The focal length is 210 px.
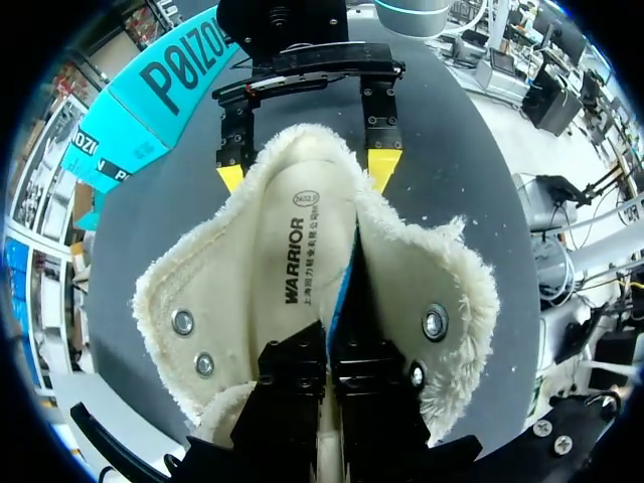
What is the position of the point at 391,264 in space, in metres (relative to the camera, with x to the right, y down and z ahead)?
(0.022, 0.005, 0.075)

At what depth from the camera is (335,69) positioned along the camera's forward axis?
0.10 m

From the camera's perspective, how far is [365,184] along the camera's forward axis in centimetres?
10.1

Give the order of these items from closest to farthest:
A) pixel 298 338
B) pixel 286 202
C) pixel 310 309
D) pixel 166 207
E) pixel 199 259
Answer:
pixel 199 259 < pixel 298 338 < pixel 310 309 < pixel 286 202 < pixel 166 207

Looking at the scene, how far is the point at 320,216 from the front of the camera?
0.435ft

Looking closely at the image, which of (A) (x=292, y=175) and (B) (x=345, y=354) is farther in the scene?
(A) (x=292, y=175)

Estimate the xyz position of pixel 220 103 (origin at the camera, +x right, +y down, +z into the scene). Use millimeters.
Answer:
(-79, -105, 110)

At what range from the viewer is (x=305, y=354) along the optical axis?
0.08 metres

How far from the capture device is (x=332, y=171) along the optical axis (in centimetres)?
13.8

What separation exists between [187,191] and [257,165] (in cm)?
13.0

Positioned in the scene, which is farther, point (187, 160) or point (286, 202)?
point (187, 160)

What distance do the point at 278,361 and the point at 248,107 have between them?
0.15 m

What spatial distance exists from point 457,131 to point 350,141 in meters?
0.11

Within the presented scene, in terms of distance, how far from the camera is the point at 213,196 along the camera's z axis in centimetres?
17.4

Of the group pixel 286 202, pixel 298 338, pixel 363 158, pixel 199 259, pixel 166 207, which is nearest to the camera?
pixel 199 259

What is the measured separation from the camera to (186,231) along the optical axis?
0.17 m

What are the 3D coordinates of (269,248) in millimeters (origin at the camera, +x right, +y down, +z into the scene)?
(-39, -1, 130)

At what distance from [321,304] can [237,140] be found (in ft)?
0.38

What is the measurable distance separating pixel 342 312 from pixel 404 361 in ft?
0.14

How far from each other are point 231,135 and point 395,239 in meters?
0.12

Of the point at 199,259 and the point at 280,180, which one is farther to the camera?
the point at 280,180

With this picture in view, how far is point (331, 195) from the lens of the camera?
135mm

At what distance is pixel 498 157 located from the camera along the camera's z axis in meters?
0.14
